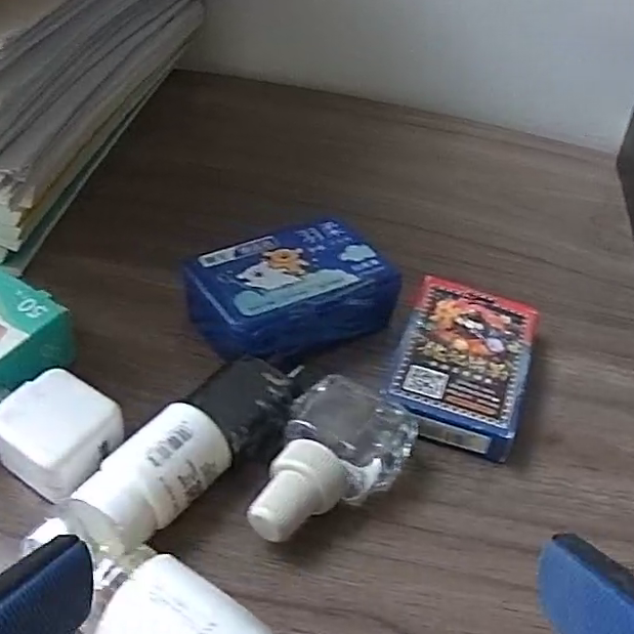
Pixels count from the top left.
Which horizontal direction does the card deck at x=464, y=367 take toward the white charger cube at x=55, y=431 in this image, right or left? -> left
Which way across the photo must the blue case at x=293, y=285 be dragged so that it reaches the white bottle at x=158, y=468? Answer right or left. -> left
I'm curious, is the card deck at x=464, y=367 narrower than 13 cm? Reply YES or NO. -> YES
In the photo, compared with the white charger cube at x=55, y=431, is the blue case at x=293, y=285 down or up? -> up
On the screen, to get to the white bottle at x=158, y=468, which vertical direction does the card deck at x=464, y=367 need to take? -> down
